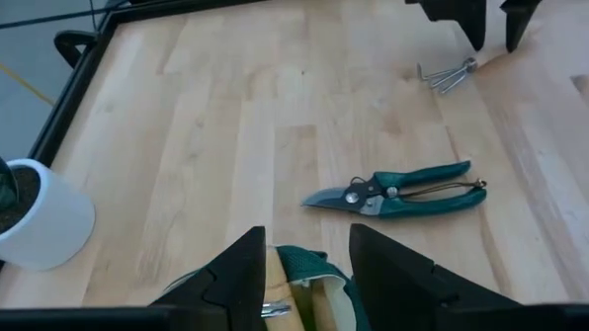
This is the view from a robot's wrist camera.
If the white pot at <47, 236> were knocked straight sideways toward the closer of the photo's left and right edges, which edge would it head for, left or right?
Left

If the camera pans steadily, which direction, right or left, makes the white pot at <47, 236> drop out of view soonest?
Right

